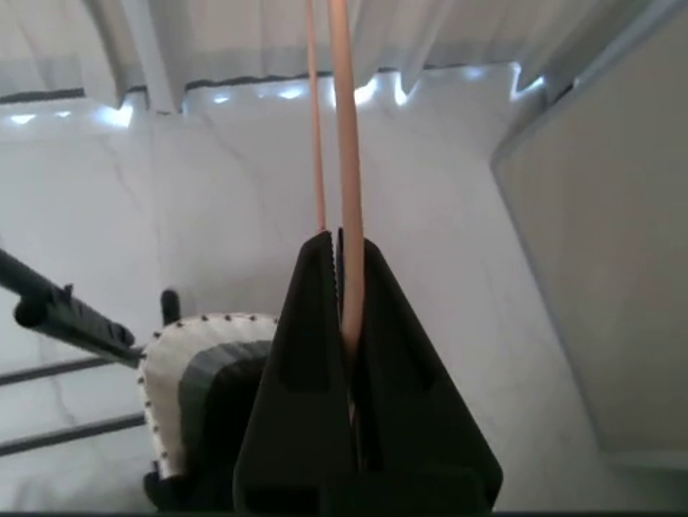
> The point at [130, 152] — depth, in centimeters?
Around 114.4 cm
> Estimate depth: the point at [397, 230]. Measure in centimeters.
Around 123.8 cm
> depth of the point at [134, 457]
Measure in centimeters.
Around 94.8 cm
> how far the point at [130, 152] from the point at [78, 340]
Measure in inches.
Around 34.1 in
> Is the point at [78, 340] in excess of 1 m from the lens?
No
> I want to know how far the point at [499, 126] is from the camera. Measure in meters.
Around 1.407 m
